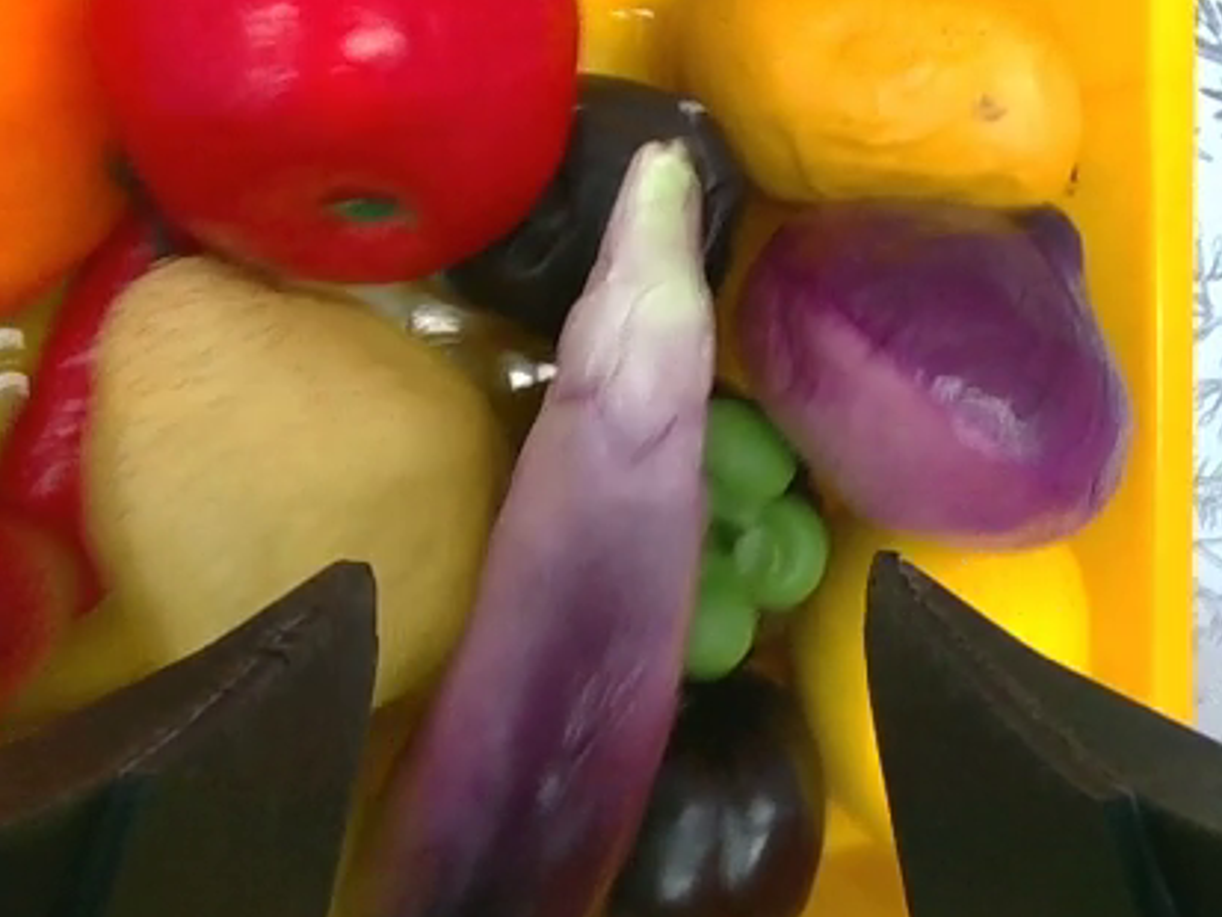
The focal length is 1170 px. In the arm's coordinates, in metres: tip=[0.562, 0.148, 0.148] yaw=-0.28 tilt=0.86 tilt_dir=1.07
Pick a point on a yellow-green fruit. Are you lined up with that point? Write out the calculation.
Yellow-green fruit: at (279, 436)
Spot straight below the gripper: (578, 557)
Gap right in the image ≈ -0.045 m
Gap up in the image ≈ 0.017 m
Image right, in the arm's axes = (cos(yaw), sin(yaw)) = (cos(-0.28), sin(-0.28)) = (0.961, -0.276)
Image up, in the arm's axes = (-sin(yaw), cos(yaw)) = (0.276, 0.961)
Move = gap right * image right + gap up * image up = -0.045 * (0.961, -0.276) + 0.017 * (0.276, 0.961) = (-0.039, 0.029) m
New position = tip + move = (0.562, 0.148) + (-0.039, 0.029) = (0.523, 0.177) m
Length of the move = sqrt((-0.039)^2 + 0.029^2) = 0.049 m
Lined up (within 0.02 m)? 0.049 >= 0.02, so no
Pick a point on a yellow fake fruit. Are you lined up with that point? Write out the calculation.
Yellow fake fruit: at (862, 69)
Spot straight below the gripper: (578, 557)
Gap right in the image ≈ 0.062 m
Gap up in the image ≈ 0.086 m
Image right, in the arm's axes = (cos(yaw), sin(yaw)) = (cos(-0.28), sin(-0.28)) = (0.961, -0.276)
Image up, in the arm's axes = (-sin(yaw), cos(yaw)) = (0.276, 0.961)
Move = gap right * image right + gap up * image up = 0.062 * (0.961, -0.276) + 0.086 * (0.276, 0.961) = (0.083, 0.066) m
New position = tip + move = (0.562, 0.148) + (0.083, 0.066) = (0.645, 0.214) m
Length of the move = sqrt(0.083^2 + 0.066^2) = 0.106 m
Lined up (within 0.02 m)? 0.106 >= 0.02, so no
